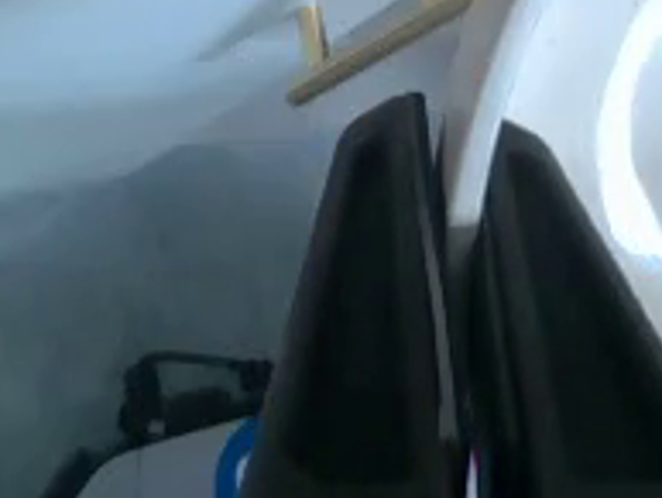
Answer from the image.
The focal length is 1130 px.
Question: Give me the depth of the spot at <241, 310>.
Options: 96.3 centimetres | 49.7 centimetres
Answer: 96.3 centimetres

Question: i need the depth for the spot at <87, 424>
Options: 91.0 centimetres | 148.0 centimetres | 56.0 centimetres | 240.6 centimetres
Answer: 91.0 centimetres

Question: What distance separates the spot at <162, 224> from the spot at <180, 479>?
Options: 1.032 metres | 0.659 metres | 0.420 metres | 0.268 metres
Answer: 0.268 metres

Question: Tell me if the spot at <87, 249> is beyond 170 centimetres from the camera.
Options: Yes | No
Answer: No

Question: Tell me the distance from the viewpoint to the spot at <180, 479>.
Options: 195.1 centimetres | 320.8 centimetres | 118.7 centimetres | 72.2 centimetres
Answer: 72.2 centimetres

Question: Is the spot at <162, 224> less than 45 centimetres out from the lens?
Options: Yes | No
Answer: No

